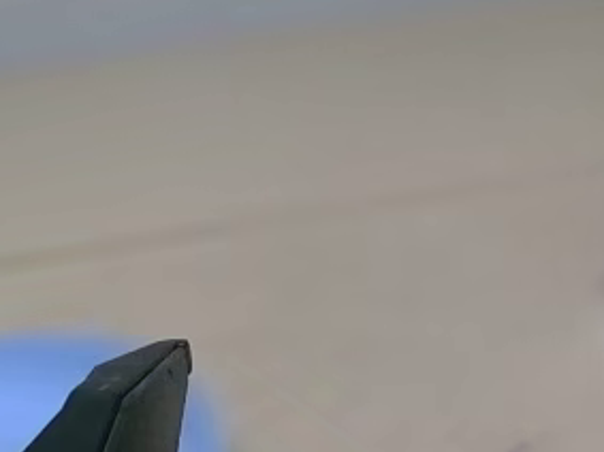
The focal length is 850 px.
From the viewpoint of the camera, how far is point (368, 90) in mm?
789

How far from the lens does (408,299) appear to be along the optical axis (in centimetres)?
38.4

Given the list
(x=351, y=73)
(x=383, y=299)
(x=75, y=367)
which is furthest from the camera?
(x=351, y=73)

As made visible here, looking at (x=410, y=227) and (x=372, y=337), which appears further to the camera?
(x=410, y=227)

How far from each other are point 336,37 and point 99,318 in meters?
0.729

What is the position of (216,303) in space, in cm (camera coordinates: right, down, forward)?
(-4.1, 3.8, 40.8)

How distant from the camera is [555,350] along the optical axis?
324 mm

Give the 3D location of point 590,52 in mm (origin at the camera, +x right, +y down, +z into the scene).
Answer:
(282, -170, 827)

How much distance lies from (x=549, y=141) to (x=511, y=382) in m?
0.315

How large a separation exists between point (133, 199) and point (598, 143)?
31.6cm

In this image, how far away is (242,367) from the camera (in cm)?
34.6

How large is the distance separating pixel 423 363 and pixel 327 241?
148mm

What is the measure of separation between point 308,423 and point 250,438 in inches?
0.85

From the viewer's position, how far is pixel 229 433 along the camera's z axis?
0.987 feet

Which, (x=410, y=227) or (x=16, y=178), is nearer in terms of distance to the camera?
(x=410, y=227)

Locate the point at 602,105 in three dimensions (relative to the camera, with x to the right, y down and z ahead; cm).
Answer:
(23.4, -9.3, 65.1)

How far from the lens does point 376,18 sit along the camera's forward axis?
1.166m

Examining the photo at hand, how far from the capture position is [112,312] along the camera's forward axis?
416 mm

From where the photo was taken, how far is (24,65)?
1.191 meters

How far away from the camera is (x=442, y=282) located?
39.6 centimetres

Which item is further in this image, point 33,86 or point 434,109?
point 33,86

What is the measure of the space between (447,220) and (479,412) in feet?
0.630

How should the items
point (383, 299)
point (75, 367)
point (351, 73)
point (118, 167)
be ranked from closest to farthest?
point (75, 367) → point (383, 299) → point (118, 167) → point (351, 73)
